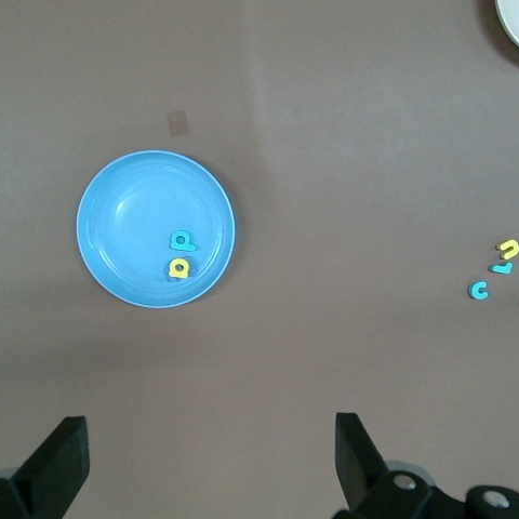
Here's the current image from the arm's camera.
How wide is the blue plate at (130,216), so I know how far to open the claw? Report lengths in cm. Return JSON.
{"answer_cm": 19.7}
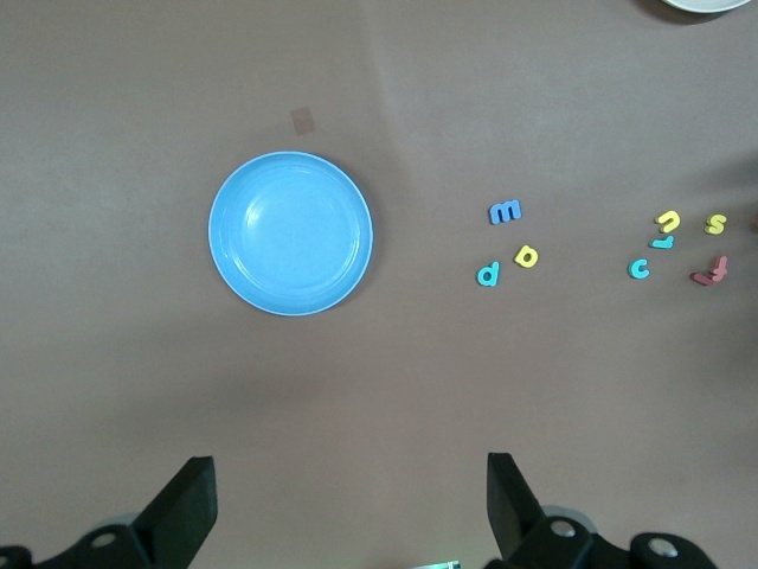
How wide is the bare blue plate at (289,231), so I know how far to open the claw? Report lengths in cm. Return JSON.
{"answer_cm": 19.8}
